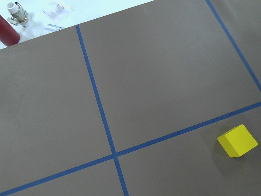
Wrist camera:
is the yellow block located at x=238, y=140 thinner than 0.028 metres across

nope

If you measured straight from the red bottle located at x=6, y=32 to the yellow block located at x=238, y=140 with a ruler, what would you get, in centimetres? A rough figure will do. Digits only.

72

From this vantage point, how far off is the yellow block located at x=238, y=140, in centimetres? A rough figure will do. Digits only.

40

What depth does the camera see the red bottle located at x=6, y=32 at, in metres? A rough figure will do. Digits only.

0.60

